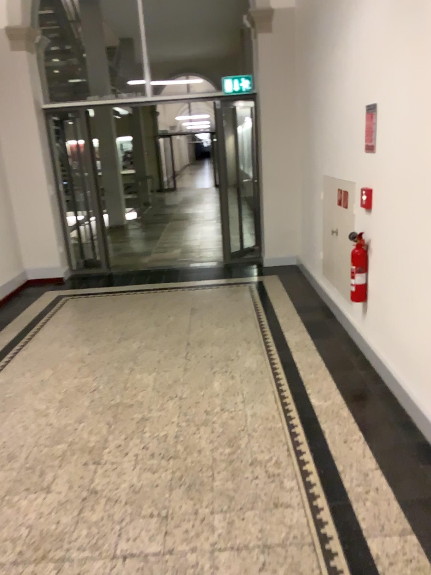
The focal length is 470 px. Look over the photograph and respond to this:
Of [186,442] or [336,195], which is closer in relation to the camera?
[186,442]

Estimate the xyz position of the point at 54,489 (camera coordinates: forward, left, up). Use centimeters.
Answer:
(229, 78, -101)

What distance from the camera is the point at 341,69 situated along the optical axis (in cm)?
356

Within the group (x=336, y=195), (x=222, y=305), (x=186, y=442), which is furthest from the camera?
(x=222, y=305)

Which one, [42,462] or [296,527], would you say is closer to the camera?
[296,527]

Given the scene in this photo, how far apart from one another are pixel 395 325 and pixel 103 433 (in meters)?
1.83

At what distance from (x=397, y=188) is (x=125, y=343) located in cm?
246

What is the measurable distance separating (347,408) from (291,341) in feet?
3.50

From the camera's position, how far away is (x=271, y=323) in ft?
13.9

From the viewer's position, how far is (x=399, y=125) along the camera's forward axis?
8.48 ft

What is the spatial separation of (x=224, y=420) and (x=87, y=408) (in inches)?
35.1

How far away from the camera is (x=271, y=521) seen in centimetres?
202

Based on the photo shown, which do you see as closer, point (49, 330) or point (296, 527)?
point (296, 527)

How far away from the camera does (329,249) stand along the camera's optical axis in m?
4.31

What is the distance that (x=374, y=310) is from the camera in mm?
3086

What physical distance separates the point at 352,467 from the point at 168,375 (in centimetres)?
149

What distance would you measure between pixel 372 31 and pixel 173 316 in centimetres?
287

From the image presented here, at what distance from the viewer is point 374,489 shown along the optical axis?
2.14 meters

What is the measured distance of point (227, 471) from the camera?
2342 mm

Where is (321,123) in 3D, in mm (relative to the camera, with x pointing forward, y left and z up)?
(4289, -966, 1429)

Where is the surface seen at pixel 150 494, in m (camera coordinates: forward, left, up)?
(2.22, 0.30, -1.00)

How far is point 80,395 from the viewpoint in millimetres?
3180

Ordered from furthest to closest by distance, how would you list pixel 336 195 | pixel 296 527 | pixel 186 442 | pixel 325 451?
pixel 336 195
pixel 186 442
pixel 325 451
pixel 296 527
